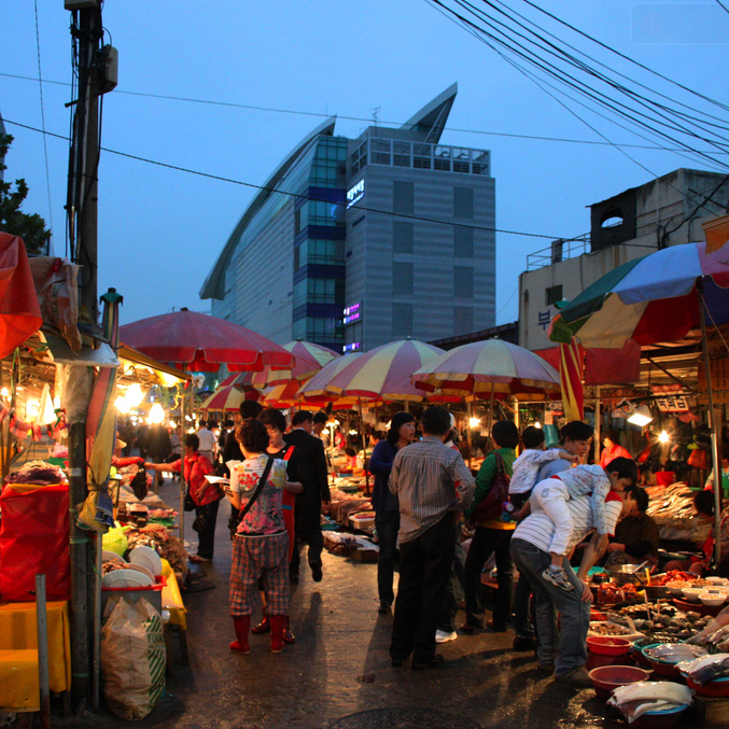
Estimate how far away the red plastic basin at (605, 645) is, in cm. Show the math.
Edge pixels: (586, 643), (629, 647)
Actual size ≈ 32.0 cm
Size in pixels = √((629 − 586)² + (647 − 643)²) = 43 px
Focal length ≈ 720 px
Depth = focal length × actual size / size in pixels = 720 × 32.0 / 43 = 535.8 cm
